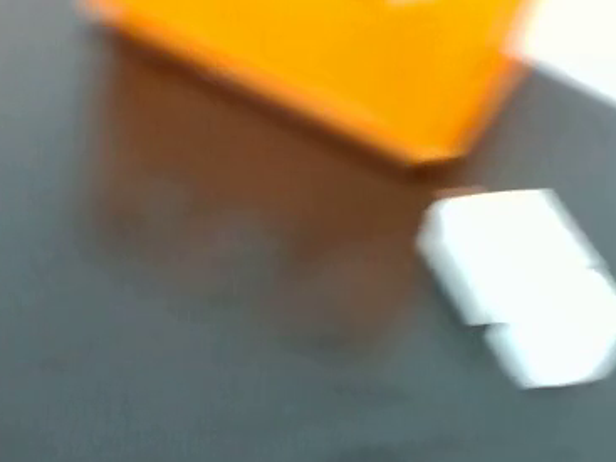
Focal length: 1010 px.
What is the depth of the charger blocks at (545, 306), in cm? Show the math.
Real size ≈ 9.9 cm
Opposite edges: (463, 195), (599, 379)
Size in pixels = sqrt((599 - 463)^2 + (379 - 195)^2) = 229 px
Depth = focal length * real size / size in pixels = 1010 * 9.9 / 229 = 43.7 cm
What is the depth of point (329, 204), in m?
0.46
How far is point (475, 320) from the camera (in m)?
0.43
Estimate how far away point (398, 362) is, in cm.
40.7
